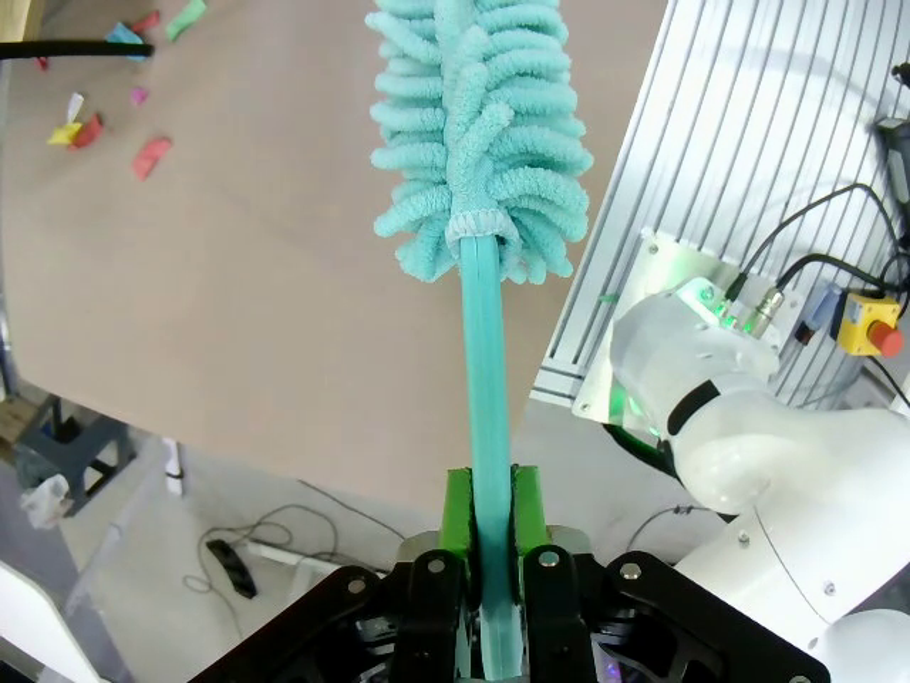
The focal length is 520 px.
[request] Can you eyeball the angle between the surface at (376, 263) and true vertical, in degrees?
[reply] 90
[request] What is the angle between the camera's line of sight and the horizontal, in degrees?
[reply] 64
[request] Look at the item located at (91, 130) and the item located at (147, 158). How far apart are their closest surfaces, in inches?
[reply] 2
